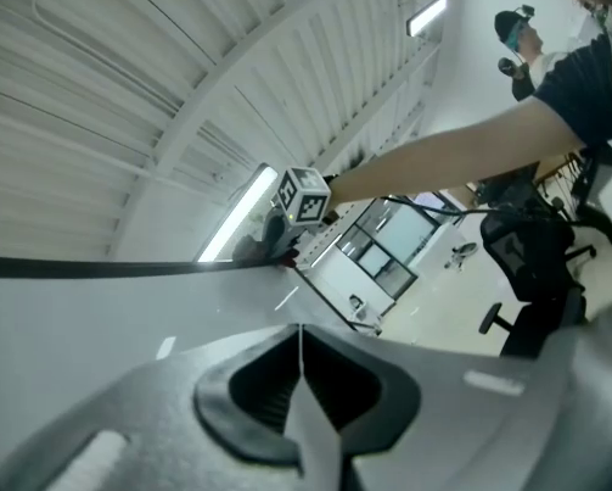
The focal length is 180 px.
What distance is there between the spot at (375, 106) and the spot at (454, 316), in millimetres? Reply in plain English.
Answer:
The 3D distance between the spot at (375, 106) and the spot at (454, 316) comes to 3199 millimetres.
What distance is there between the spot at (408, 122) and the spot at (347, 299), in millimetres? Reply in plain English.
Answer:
The 3D distance between the spot at (408, 122) and the spot at (347, 299) comes to 4826 millimetres.
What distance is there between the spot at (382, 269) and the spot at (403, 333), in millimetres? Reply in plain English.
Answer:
The 3D distance between the spot at (382, 269) and the spot at (403, 333) comes to 2218 millimetres.
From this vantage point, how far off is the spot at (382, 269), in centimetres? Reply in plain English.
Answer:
The spot at (382, 269) appears at a camera distance of 517.0 centimetres.
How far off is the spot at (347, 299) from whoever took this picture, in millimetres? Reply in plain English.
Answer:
The spot at (347, 299) appears at a camera distance of 5211 millimetres.
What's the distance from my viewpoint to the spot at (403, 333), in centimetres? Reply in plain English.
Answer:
The depth of the spot at (403, 333) is 321.5 centimetres.
